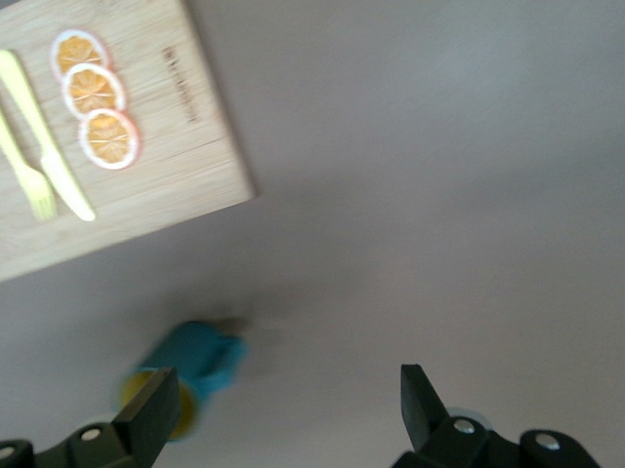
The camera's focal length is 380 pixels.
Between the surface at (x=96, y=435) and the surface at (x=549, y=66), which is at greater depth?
The surface at (x=549, y=66).
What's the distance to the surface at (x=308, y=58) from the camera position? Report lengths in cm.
About 34.1 cm.
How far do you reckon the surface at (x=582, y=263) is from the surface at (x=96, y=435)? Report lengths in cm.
About 41.6 cm.
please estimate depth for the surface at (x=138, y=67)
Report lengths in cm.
About 33.5 cm.
